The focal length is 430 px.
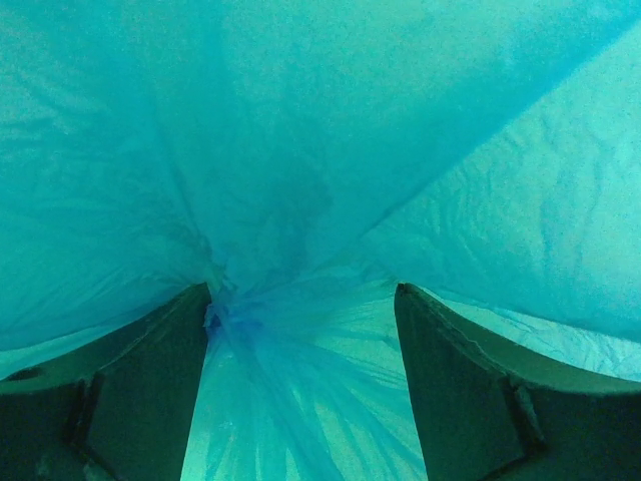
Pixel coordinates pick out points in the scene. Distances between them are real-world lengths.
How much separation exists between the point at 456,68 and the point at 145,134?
10.9cm

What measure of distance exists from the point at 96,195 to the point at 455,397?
12.4 cm

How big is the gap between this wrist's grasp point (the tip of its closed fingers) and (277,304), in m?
0.013

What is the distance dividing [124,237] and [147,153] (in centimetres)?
3.0

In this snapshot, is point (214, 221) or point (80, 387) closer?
point (80, 387)

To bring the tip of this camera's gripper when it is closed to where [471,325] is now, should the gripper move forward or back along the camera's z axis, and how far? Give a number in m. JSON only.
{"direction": "back", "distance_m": 0.047}

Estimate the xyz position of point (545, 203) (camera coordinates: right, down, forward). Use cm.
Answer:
(8.6, -1.4, 16.9)

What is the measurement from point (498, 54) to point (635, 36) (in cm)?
6.0

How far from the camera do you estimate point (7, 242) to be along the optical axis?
0.136 meters

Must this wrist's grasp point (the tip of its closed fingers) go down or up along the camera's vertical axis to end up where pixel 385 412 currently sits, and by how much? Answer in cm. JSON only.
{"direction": "down", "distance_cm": 4.7}

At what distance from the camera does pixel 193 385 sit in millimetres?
124

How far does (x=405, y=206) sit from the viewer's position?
0.168 meters

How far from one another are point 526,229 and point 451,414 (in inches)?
3.92

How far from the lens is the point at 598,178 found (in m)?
0.170

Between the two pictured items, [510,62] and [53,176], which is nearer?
[53,176]

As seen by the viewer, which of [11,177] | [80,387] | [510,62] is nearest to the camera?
[80,387]

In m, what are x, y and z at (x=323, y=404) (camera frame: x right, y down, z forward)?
(0.001, 0.061, 0.162)

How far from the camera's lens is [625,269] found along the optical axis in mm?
174

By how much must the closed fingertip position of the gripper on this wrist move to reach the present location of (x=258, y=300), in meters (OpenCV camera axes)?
(-0.016, 0.004, 0.007)

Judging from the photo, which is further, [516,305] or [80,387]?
[516,305]

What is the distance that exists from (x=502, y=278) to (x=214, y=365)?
0.114m

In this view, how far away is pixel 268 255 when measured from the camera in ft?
0.508

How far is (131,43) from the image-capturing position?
5.08 inches

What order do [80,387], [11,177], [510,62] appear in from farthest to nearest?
[510,62], [11,177], [80,387]

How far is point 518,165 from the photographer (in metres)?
0.167

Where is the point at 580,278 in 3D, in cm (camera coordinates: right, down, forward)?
(10.2, 1.5, 17.3)

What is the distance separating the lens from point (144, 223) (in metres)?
0.147
